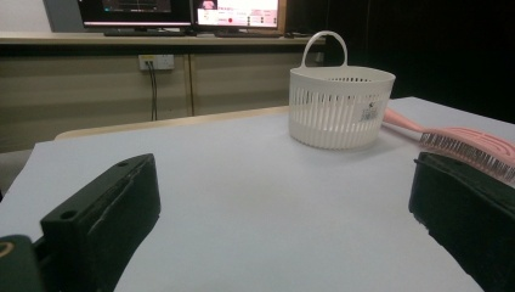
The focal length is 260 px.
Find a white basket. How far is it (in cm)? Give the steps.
Position in the image: (338, 94)
Endpoints: (290, 79), (384, 109)
Size in pixels = sqrt((384 - 290)**2 + (109 - 79)**2) = 99 px
Physical size ~ 13.9 cm
Depth = focal length * physical size / size in pixels = 260 * 13.9 / 99 = 36.5 cm
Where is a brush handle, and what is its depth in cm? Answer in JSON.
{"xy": [394, 118], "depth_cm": 44.4}
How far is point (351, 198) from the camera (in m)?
0.278
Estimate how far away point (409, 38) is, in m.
1.144
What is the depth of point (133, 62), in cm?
129.8
